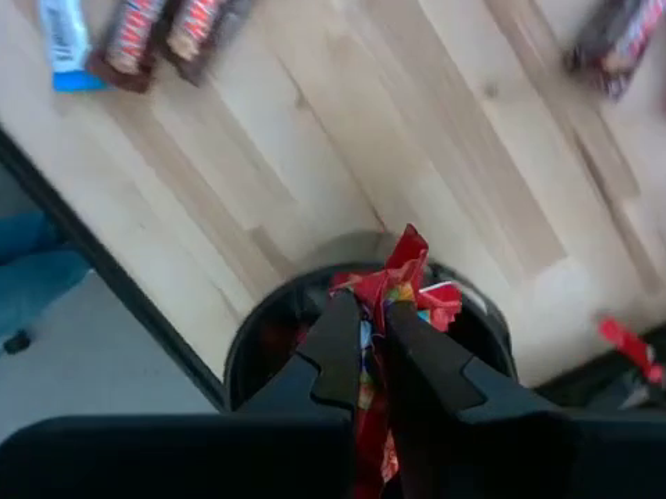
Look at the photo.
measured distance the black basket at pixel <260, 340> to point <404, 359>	6.2 inches
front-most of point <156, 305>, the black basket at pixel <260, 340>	the black basket at pixel <260, 340>
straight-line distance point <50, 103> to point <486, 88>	11.5 inches
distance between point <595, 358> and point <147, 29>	14.9 inches
